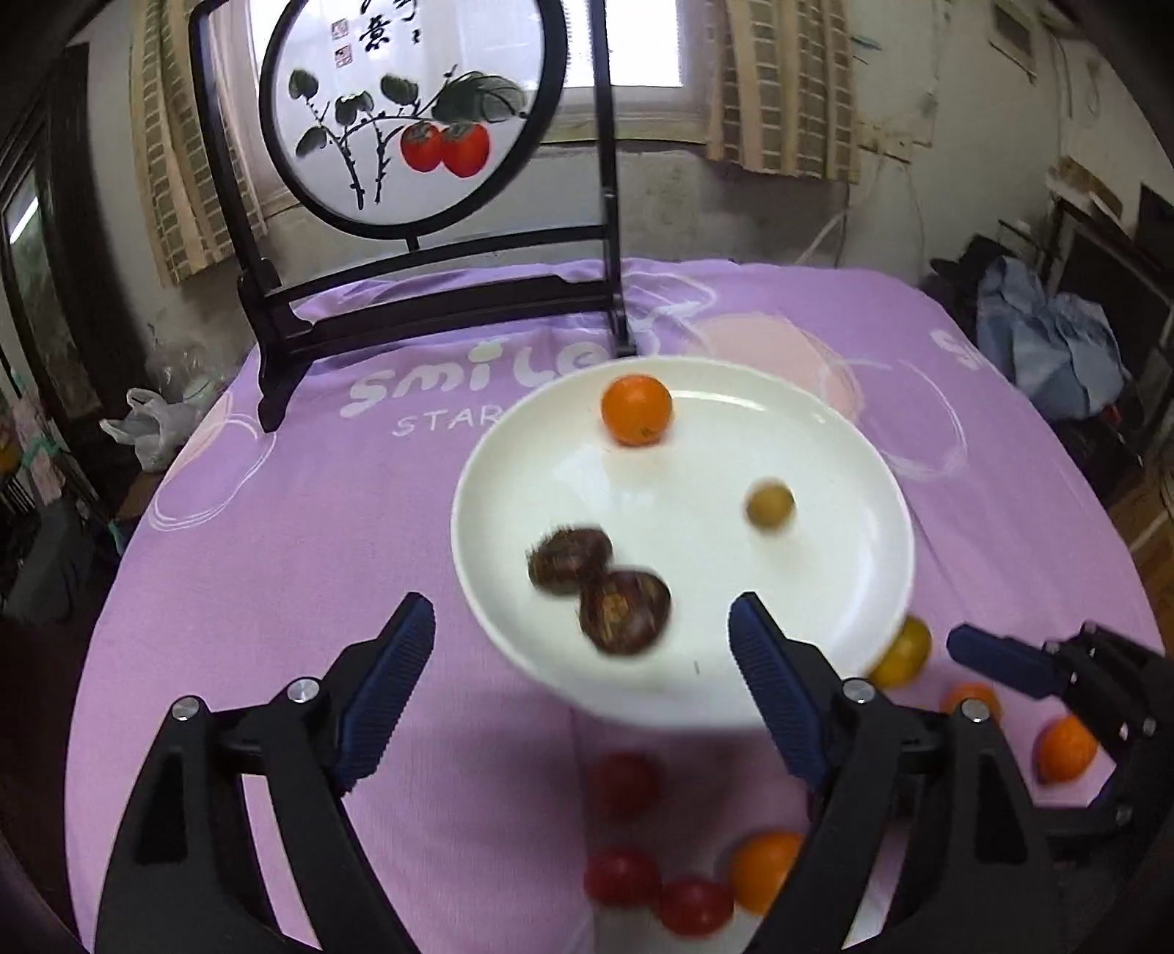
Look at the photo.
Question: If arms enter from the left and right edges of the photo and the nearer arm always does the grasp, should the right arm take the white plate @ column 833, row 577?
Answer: yes

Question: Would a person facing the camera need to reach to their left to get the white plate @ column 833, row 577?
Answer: yes

